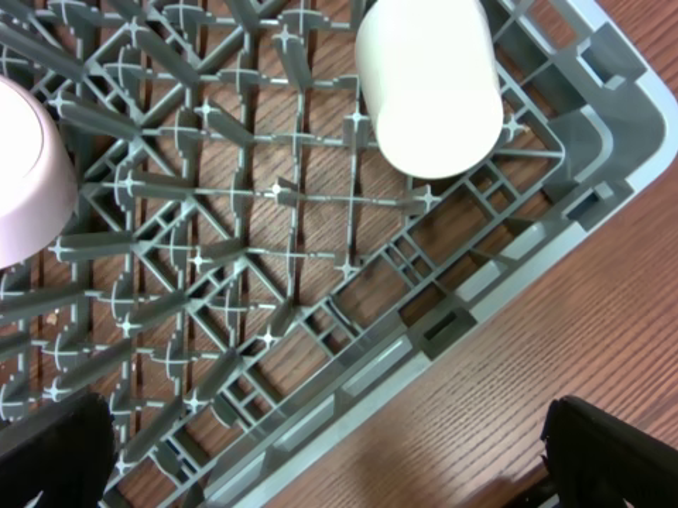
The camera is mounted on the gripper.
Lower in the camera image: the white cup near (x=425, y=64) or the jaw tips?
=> The jaw tips are lower in the camera image.
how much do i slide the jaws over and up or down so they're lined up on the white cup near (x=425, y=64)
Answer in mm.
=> Slide 42 mm right and 63 mm up.
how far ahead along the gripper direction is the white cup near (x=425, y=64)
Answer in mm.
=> The white cup near (x=425, y=64): 146 mm.
